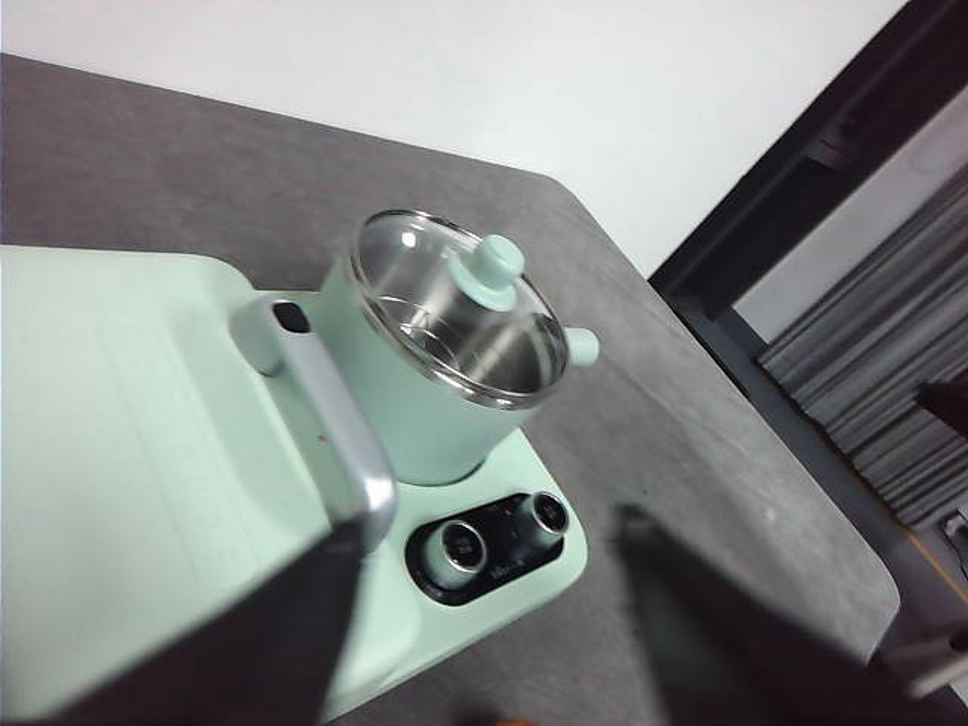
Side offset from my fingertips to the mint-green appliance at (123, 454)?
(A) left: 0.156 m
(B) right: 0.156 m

(A) left: 0.156 m

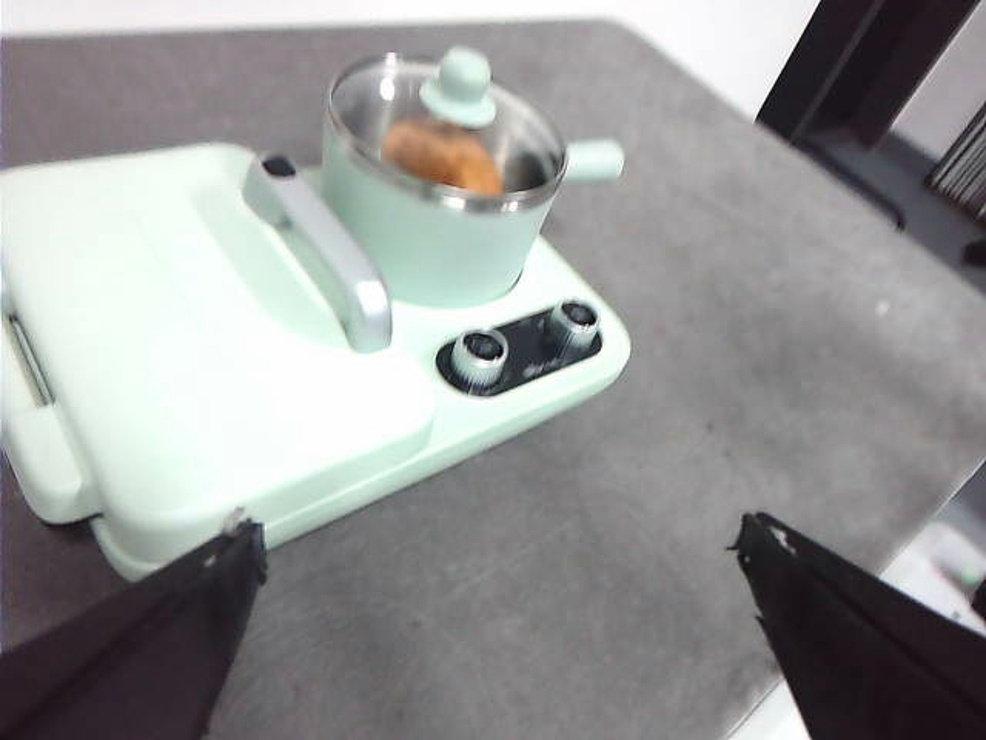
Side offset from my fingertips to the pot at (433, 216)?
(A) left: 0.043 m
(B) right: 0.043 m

(A) left: 0.043 m

